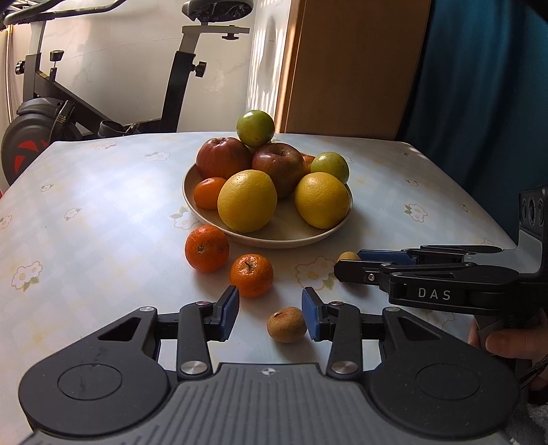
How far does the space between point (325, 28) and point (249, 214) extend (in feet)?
1.395

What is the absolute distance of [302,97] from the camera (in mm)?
477

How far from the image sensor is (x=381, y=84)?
474 millimetres

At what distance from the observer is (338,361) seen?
62 mm

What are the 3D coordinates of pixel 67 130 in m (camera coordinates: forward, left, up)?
(0.616, 0.682, 0.345)

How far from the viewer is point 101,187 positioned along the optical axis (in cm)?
29.4

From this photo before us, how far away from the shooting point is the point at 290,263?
0.240 m

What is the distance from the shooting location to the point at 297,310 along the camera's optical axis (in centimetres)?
16.5

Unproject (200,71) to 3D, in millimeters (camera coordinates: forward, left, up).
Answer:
(648, 208, 487)

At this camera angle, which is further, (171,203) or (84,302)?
(171,203)

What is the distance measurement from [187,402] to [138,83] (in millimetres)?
1145

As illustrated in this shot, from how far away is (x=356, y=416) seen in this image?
4.3 cm

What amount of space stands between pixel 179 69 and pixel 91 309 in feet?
2.370

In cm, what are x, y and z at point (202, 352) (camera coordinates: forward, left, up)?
(6.6, 1.9, -3.5)

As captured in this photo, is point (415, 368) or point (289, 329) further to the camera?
point (289, 329)

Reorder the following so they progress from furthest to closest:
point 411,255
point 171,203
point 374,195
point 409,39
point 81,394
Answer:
1. point 409,39
2. point 374,195
3. point 171,203
4. point 411,255
5. point 81,394

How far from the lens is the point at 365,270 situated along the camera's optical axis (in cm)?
18.7

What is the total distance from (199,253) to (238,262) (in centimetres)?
3.2

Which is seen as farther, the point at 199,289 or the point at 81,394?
the point at 199,289

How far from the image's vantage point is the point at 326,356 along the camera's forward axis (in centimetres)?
17.5

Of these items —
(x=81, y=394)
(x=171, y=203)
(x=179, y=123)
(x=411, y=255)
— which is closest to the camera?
(x=81, y=394)

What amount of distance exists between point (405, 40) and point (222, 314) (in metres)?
0.637

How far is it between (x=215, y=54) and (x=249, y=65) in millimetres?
150
